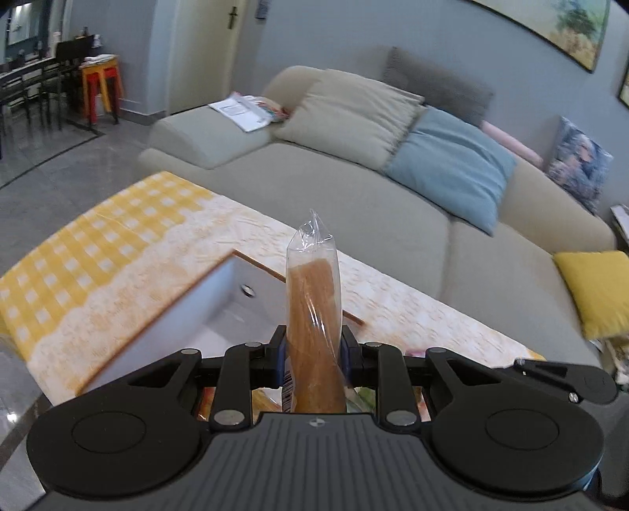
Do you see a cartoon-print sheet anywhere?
nope
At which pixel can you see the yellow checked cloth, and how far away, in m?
(91, 252), 0.458 m
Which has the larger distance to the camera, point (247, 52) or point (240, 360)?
point (247, 52)
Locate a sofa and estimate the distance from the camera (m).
(354, 204), 0.781 m
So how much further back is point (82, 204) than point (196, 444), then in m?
~1.055 m
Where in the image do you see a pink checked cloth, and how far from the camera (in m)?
There isn't a pink checked cloth in this view.
